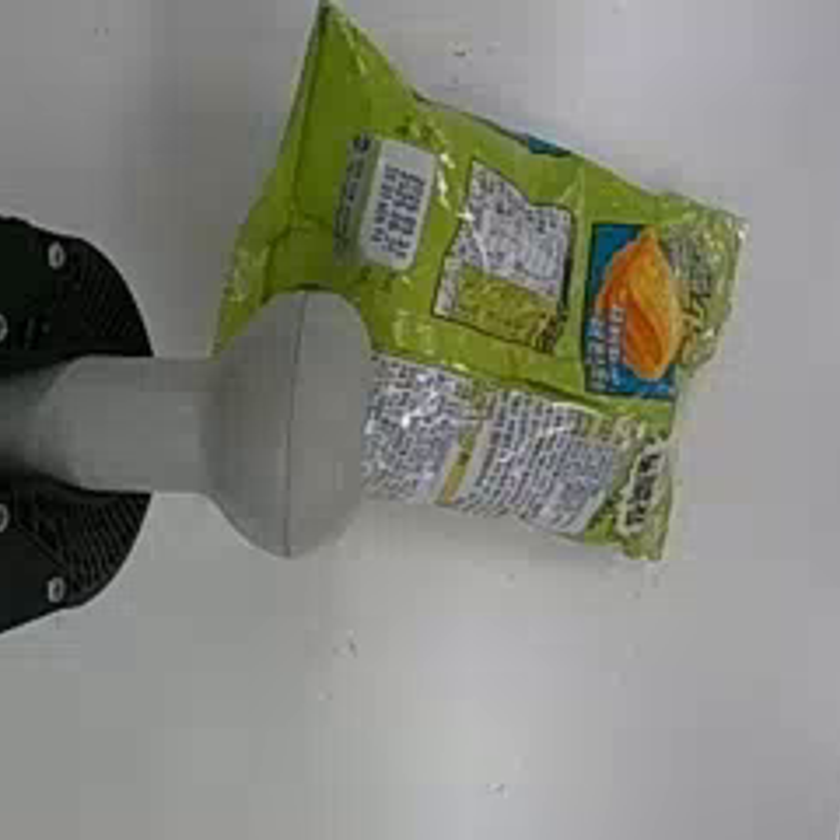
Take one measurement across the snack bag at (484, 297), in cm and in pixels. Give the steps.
Actual size ≈ 14.5 cm
Edges: (413, 498), (540, 142)
Apparent size = √((540 − 413)² + (498 − 142)²) = 378 px
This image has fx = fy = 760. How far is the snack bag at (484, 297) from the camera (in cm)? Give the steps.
Distance from the camera = focal length × actual size ÷ apparent size = 760 × 14.5 ÷ 378 = 29.2 cm
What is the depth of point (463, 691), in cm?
35.2
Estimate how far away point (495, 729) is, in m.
0.363
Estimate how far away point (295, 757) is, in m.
0.321
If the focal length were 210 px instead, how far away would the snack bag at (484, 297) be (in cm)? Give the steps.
Distance from the camera = focal length × actual size ÷ apparent size = 210 × 14.5 ÷ 378 = 8.1 cm
